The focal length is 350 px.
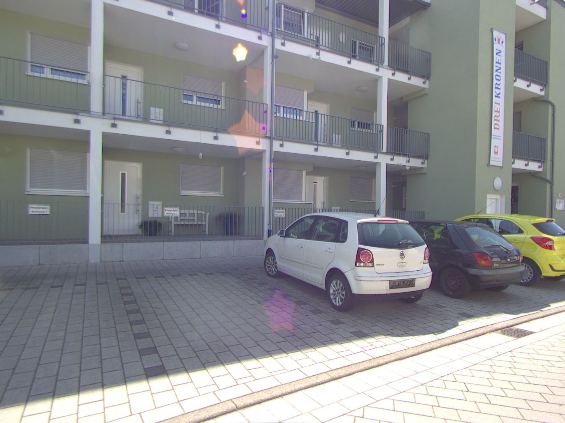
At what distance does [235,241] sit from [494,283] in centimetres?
647

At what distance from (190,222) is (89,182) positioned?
3986mm

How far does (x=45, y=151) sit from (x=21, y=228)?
2082 mm

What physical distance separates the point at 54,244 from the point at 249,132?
226 inches

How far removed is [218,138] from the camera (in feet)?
32.3

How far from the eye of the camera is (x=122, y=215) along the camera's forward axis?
1095cm

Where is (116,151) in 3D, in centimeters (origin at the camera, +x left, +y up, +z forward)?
(516, 180, 1071)

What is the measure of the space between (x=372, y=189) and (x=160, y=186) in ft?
30.5

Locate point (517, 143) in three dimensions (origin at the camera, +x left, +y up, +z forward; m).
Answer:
(-9.23, 2.57, 13.82)

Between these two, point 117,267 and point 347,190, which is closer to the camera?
point 117,267

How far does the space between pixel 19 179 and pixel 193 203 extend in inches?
191

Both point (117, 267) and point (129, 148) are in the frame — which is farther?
point (129, 148)

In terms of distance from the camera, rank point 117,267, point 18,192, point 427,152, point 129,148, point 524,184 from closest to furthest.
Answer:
1. point 117,267
2. point 18,192
3. point 129,148
4. point 427,152
5. point 524,184

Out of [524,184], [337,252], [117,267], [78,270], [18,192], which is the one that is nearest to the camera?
[337,252]

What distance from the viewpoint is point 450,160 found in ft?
42.8

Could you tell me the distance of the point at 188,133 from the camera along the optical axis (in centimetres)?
946

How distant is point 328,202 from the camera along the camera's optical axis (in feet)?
48.0

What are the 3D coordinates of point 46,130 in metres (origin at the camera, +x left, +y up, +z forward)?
(6.22, 2.06, 9.08)

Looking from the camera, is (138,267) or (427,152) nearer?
(138,267)

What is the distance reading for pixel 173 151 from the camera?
11531 mm

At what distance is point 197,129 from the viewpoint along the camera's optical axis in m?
9.56

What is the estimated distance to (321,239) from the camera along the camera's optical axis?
5790 millimetres

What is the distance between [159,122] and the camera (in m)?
9.09
